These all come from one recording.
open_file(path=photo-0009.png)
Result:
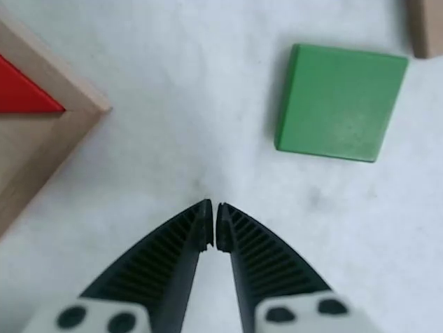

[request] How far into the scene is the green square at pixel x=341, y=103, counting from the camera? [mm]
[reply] 101 millimetres
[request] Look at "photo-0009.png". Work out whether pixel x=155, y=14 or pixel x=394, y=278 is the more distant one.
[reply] pixel x=394, y=278
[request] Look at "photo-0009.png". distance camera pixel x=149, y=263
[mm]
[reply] 91 millimetres
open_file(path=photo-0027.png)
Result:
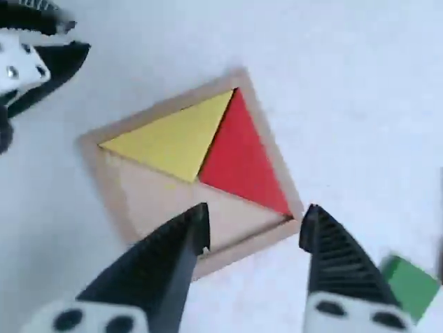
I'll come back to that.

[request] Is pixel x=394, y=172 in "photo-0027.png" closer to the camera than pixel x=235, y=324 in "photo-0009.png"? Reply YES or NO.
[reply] NO
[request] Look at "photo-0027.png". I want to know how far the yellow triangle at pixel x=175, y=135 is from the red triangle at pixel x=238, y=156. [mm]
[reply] 46 millimetres
